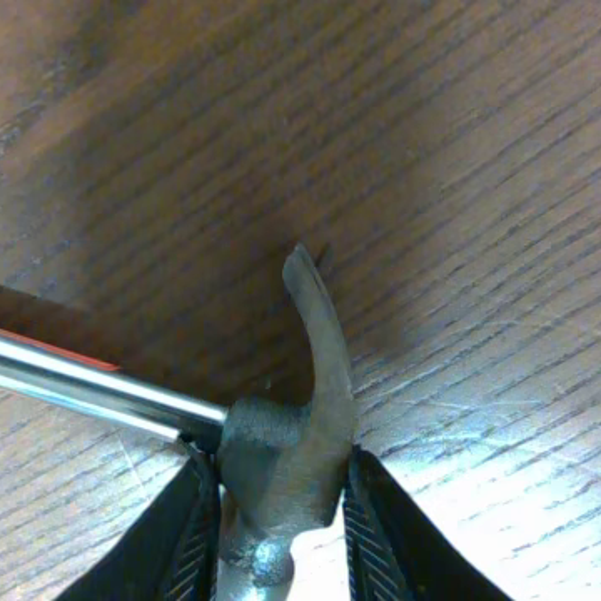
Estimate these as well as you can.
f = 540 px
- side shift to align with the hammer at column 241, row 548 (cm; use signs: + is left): 0.6
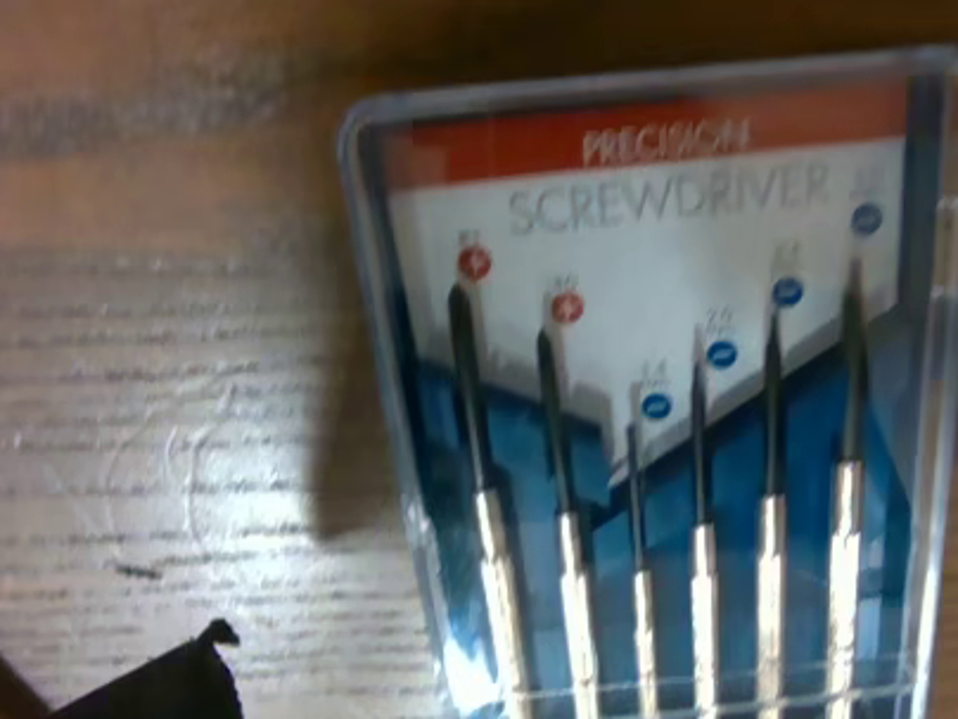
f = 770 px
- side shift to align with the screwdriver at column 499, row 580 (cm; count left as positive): 1.4
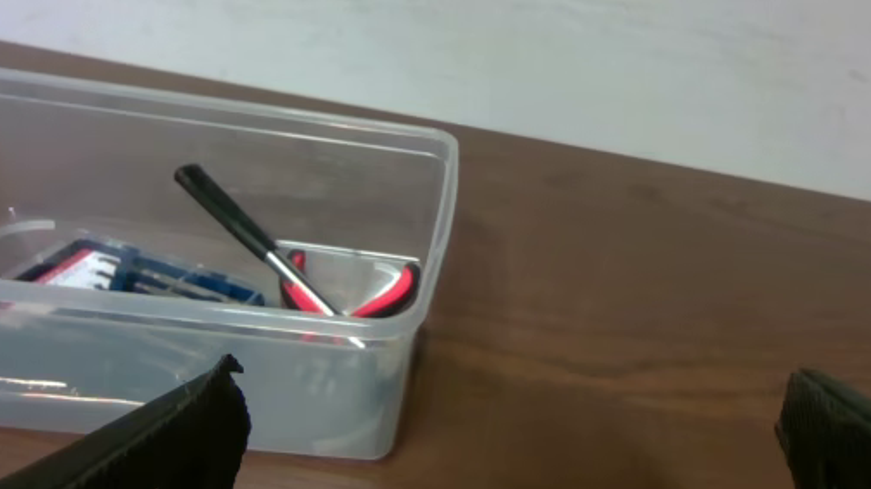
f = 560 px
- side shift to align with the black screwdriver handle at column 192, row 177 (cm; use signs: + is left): 18.7
